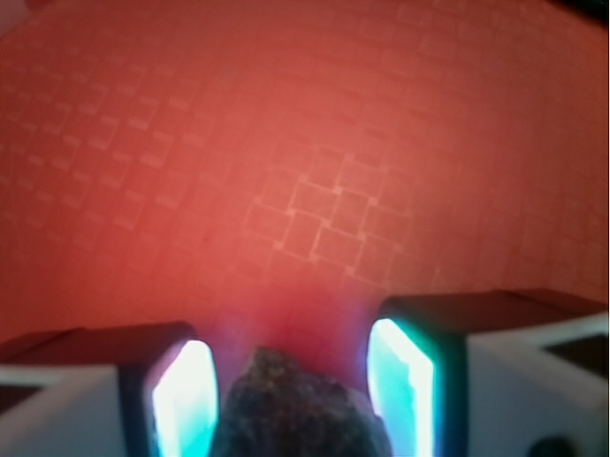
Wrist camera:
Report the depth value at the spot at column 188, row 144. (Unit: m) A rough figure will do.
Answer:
0.08 metres or so.
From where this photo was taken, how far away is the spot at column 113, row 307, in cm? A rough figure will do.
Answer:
7 centimetres.
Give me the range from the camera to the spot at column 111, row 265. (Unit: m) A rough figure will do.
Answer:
Maybe 0.07 metres.
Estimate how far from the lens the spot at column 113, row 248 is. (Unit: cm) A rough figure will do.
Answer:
Maybe 7 centimetres.
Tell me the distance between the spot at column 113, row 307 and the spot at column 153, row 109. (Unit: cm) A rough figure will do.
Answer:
Around 5 centimetres, point to point.
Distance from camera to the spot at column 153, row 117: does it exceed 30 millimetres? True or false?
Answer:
True
